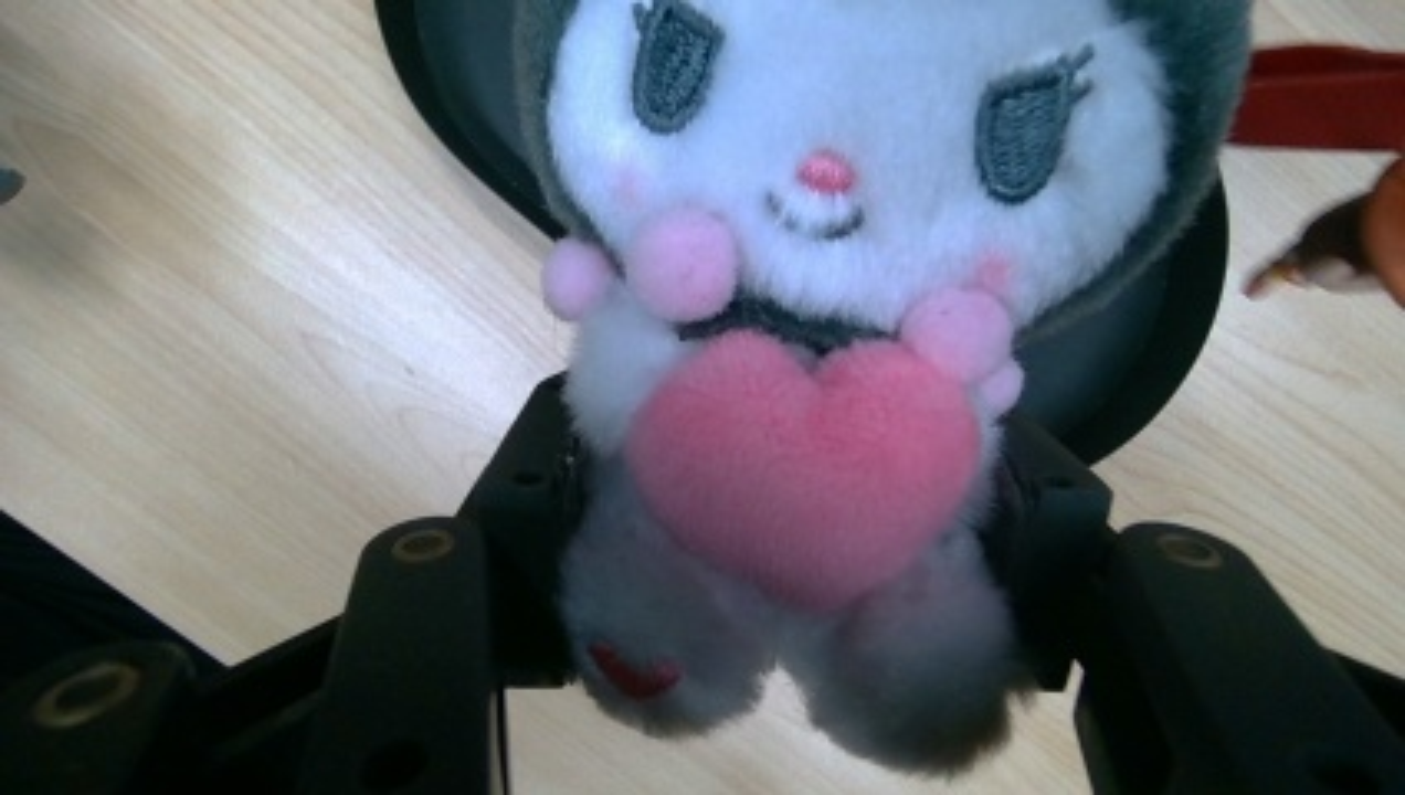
Let's figure out how wide the pink heart located at (x=803, y=468) is.
3.1 cm.
Depth of the pink heart located at (x=803, y=468) from the viewer?
6.8 cm.
